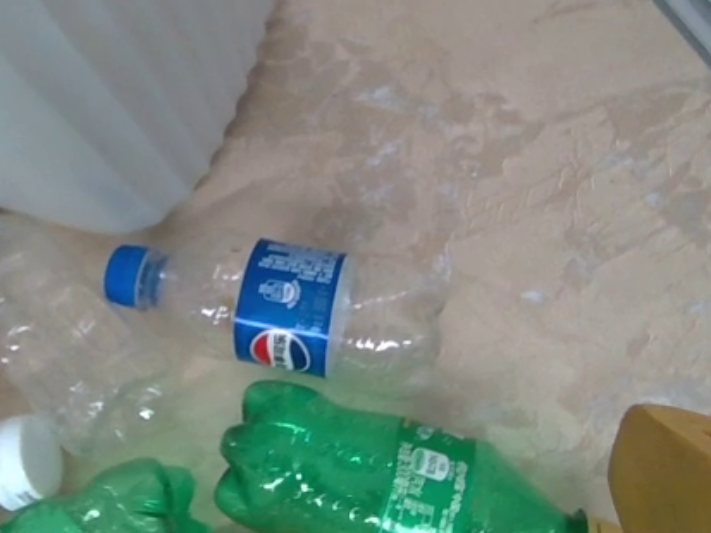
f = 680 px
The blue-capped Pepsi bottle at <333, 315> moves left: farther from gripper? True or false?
False
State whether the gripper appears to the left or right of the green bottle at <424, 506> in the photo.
Left
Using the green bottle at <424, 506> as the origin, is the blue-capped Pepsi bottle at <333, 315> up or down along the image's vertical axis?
Up
